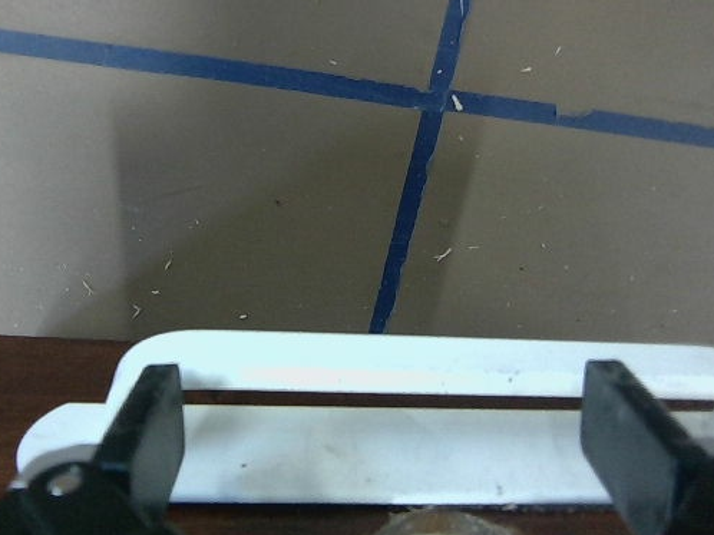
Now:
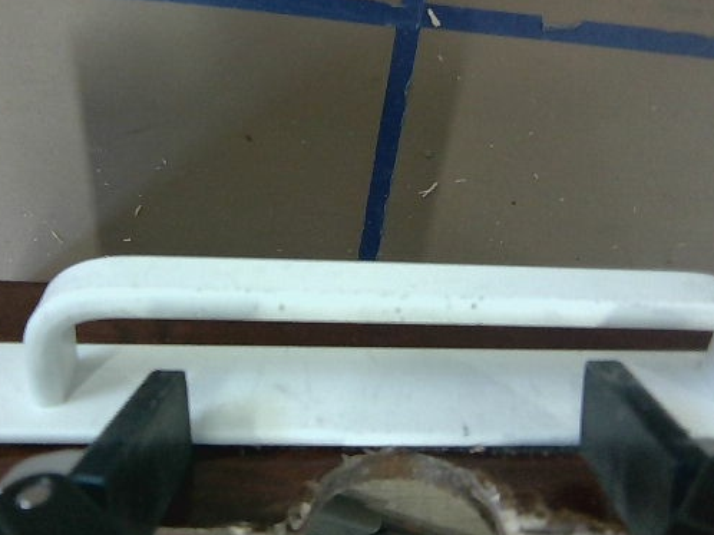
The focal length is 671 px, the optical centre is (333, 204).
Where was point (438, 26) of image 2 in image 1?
[460, 110]
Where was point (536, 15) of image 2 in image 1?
[551, 103]
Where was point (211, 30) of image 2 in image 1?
[250, 106]
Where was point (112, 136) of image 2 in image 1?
[149, 198]
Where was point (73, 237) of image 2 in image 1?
[104, 288]
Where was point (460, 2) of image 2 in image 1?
[482, 89]
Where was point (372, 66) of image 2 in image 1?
[397, 143]
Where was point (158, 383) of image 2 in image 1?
on the gripper
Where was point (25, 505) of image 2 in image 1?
on the gripper
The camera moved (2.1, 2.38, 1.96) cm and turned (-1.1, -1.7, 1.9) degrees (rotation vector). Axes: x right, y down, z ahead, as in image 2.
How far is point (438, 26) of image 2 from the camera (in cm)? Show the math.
In image 1: (460, 110)
Lens distortion: small
Without the rotation = (460, 110) rotated by (1.1, 1.7, -1.9) degrees = (478, 92)
Shift in y = 92 - 26 = 66 px
Pixels from centre = 92 - 204 = -112 px
Depth = (focal length * move down - pixels from centre * move ahead) / shift = (671 * 2.38 - (-112) * 1.96) / 66 = (1596.98 - (-219.52)) / 66 = 1816.5 / 66 = 27.5 cm
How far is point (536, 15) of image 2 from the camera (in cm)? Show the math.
In image 1: (551, 103)
Lens distortion: small
Without the rotation = (551, 103) rotated by (1.1, 1.7, -1.9) degrees = (570, 81)
Shift in y = 81 - 15 = 66 px
Pixels from centre = 81 - 204 = -123 px
Depth = (focal length * move down - pixels from centre * move ahead) / shift = (671 * 2.38 - (-123) * 1.96) / 66 = (1596.98 - (-241.08)) / 66 = 1838.06 / 66 = 27.8 cm
